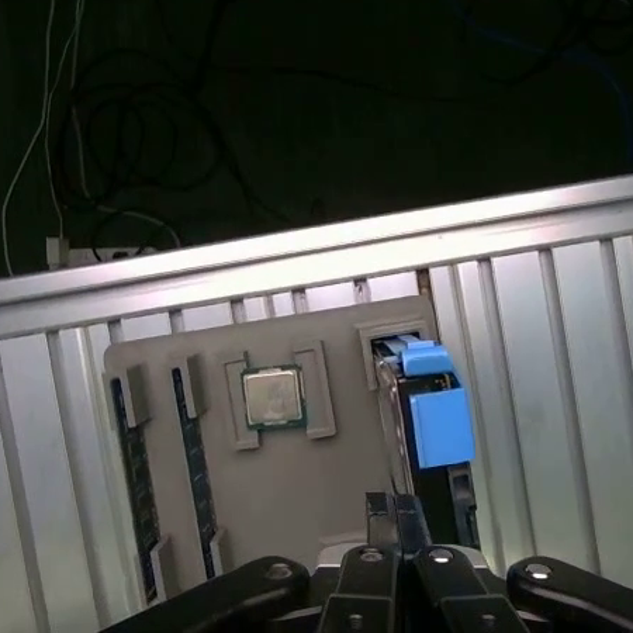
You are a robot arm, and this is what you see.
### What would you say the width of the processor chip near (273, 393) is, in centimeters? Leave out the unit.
3.4

